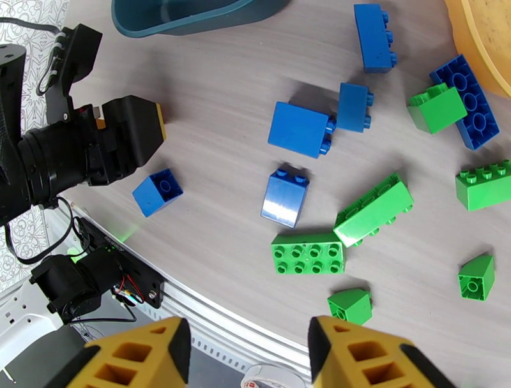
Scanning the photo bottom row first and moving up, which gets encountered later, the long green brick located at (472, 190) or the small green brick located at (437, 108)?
The small green brick.
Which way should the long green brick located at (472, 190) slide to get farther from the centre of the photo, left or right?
Right.
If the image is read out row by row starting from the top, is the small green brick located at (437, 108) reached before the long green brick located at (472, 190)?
Yes.
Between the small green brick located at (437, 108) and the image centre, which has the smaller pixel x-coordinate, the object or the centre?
The centre.
